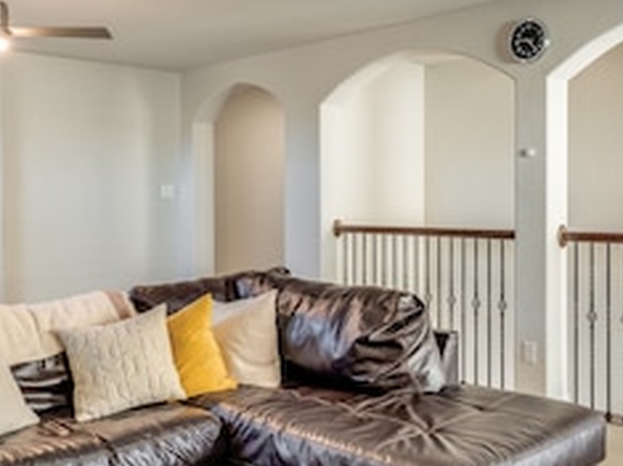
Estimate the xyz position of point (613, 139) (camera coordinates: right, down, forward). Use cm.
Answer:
(225, -70, 538)

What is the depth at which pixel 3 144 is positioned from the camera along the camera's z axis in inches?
230

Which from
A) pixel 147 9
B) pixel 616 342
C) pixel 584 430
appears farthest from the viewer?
pixel 616 342

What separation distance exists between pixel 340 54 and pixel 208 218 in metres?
2.21

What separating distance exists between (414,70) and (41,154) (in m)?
3.24

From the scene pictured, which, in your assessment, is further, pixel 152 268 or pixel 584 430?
pixel 152 268

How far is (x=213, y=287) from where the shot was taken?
147 inches

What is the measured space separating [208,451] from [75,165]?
157 inches

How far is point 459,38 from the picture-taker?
14.6ft

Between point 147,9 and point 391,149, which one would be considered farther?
point 391,149

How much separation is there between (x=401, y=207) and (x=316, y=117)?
140cm

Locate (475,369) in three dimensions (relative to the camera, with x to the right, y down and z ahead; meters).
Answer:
(1.21, 0.98, 5.40)

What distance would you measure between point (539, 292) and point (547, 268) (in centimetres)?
14

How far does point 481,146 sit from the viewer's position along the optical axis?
20.6 feet

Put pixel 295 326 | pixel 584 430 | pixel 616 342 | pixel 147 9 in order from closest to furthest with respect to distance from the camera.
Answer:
1. pixel 584 430
2. pixel 295 326
3. pixel 147 9
4. pixel 616 342

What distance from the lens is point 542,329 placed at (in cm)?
409

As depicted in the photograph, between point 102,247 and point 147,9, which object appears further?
point 102,247

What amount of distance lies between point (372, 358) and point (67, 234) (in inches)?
153

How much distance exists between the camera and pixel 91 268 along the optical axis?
6426mm

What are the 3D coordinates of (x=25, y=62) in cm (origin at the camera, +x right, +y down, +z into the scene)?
(-220, -134, 590)

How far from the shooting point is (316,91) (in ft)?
17.9

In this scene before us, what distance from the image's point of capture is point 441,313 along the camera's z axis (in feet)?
20.0

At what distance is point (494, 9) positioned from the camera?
427cm
